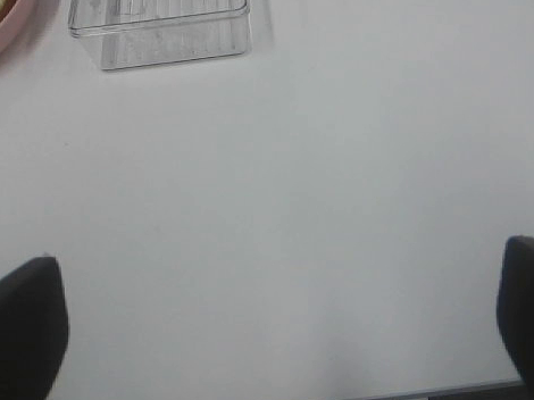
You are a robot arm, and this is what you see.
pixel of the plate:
(22, 1)
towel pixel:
Not in view
